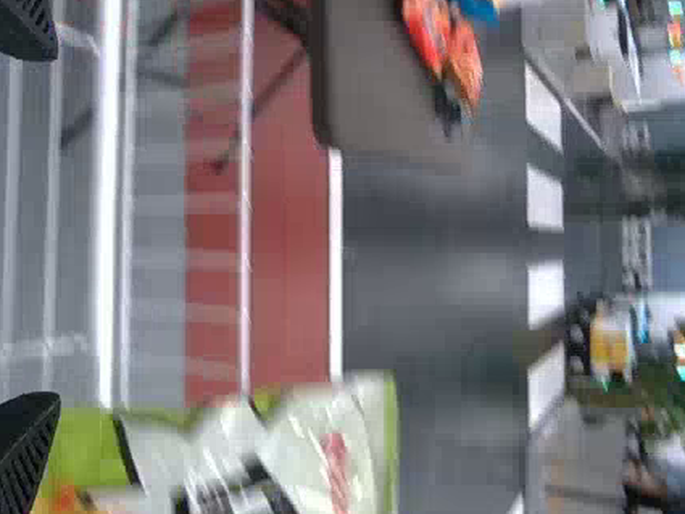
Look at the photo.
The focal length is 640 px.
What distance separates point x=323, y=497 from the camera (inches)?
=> Maybe 10.5 inches.
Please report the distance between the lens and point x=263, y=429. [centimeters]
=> About 27.1 centimeters.
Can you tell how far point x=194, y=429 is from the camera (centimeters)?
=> Maybe 26.6 centimeters.
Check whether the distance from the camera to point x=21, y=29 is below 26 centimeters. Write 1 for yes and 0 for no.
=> 1
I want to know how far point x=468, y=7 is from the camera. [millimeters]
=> It's roughly 1370 millimeters from the lens.
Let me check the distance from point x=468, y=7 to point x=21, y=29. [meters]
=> The distance is about 1.382 meters.
